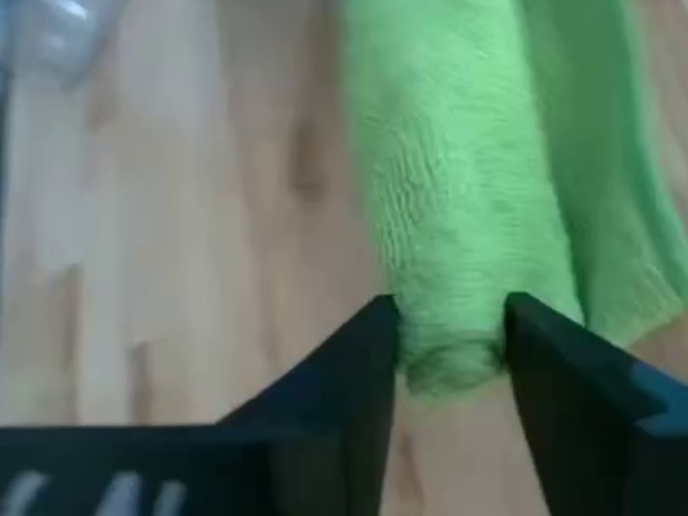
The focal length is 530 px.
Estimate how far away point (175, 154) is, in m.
0.242
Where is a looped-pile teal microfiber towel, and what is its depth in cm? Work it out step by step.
Position in the image: (520, 206)
Edges: (359, 173), (650, 105)
Size in pixels = √((650 − 359)² + (173 − 105)²) = 299 px
Physical size ≈ 7.0 cm
Depth = focal length × physical size / size in pixels = 530 × 7.0 / 299 = 12.4 cm
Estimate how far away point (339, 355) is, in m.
0.077
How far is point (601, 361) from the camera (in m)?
0.074
